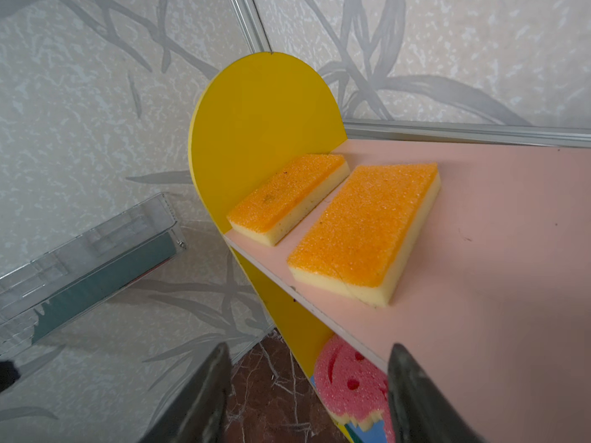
[INFO] width (the orange-topped foam sponge located at (350, 255)): 7 centimeters
[INFO] distance the orange-topped foam sponge located at (350, 255) to the pink board located at (552, 312): 10 centimeters
[INFO] the orange-topped foam sponge located at (350, 255) camera depth: 17 centimeters
